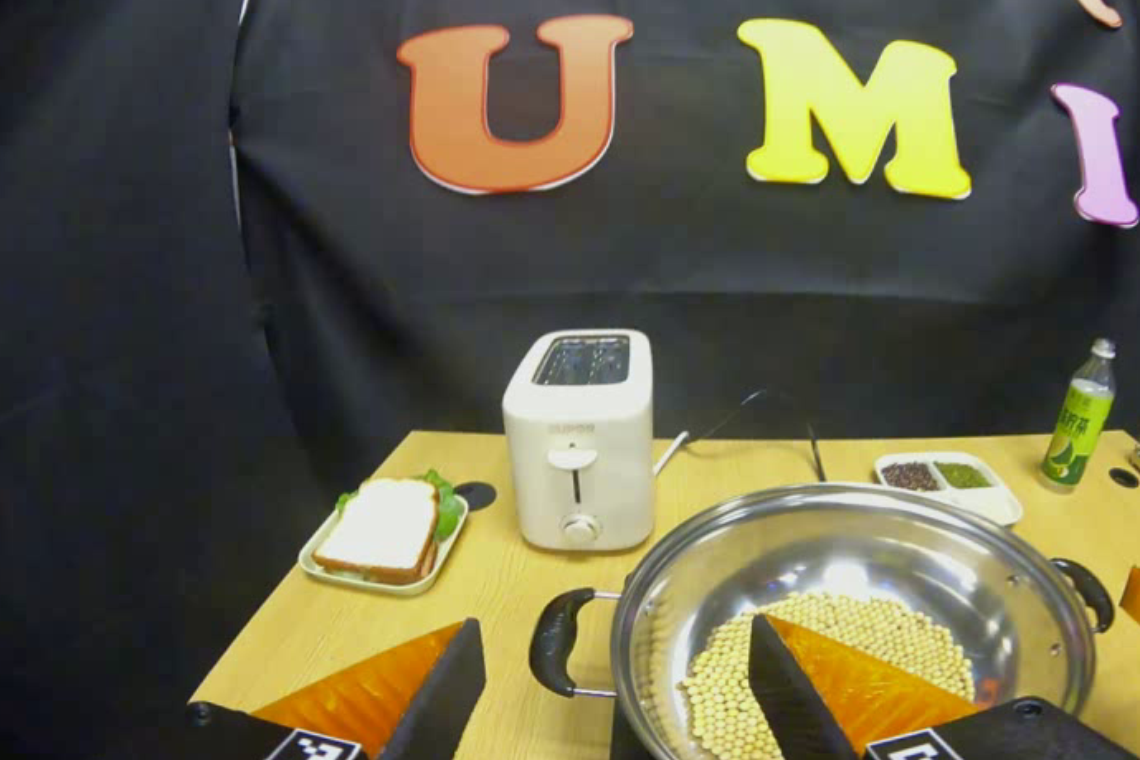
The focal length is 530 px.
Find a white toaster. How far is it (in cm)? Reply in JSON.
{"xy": [575, 438], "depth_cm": 39.6}
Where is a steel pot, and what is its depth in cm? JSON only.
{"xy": [866, 546], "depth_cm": 32.5}
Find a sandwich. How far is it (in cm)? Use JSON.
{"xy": [387, 537], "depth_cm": 40.1}
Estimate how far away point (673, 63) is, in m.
0.534
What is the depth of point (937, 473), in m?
0.529
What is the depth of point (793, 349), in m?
0.702
